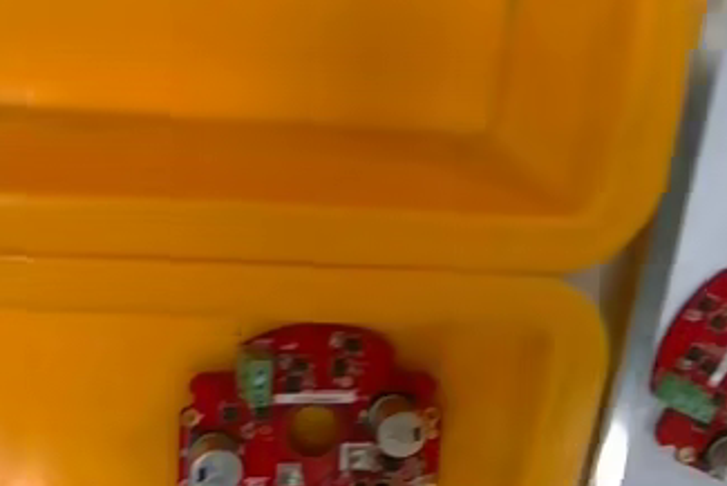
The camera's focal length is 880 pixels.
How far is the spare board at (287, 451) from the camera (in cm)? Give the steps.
Physical size ≈ 9.0 cm
Opposite edges: (180, 451), (437, 451)
Apparent size = 437 − 180 = 257 px
Distance from the camera = focal length × physical size ÷ apparent size = 880 × 9.0 ÷ 257 = 30.8 cm
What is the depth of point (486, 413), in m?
0.278
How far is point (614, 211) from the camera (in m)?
0.227
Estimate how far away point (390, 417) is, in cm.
28.7
